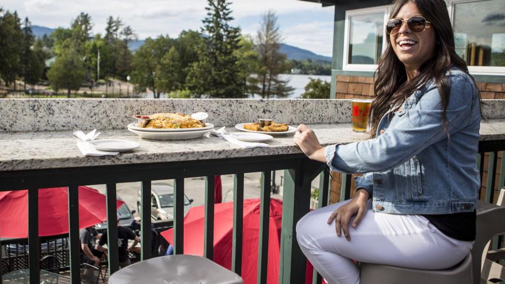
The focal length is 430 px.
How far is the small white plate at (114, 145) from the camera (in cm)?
155.7
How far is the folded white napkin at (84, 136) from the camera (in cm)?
173.2
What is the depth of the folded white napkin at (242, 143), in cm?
181.5
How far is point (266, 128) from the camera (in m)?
2.055
